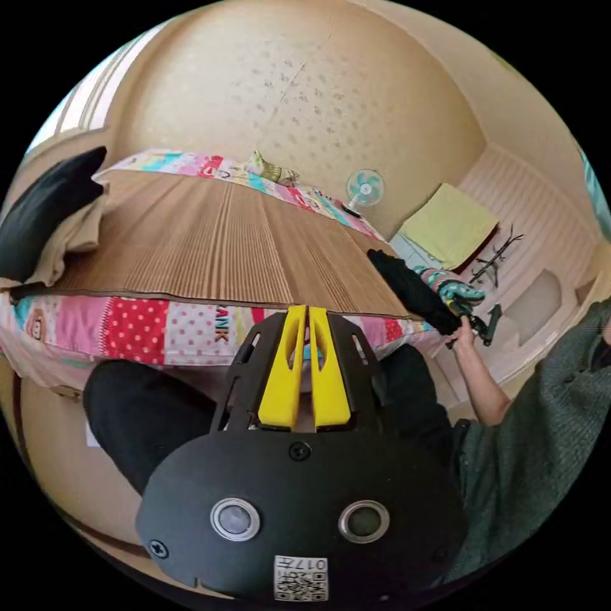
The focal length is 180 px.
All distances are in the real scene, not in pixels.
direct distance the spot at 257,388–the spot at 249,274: 36.4 cm
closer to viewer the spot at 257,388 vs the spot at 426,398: the spot at 257,388
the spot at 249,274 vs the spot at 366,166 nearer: the spot at 249,274
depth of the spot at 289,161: 125.4 cm
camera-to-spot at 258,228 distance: 56.2 cm
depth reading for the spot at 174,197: 45.8 cm
